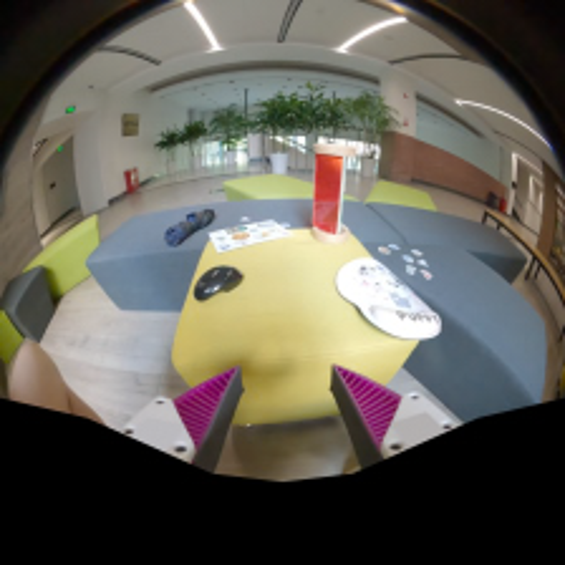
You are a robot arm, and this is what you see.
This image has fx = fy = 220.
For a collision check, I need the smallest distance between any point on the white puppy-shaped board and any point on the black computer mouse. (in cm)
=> 18 cm
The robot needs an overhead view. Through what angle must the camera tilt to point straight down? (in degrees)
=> 52 degrees
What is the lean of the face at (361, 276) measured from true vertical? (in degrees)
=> 87 degrees
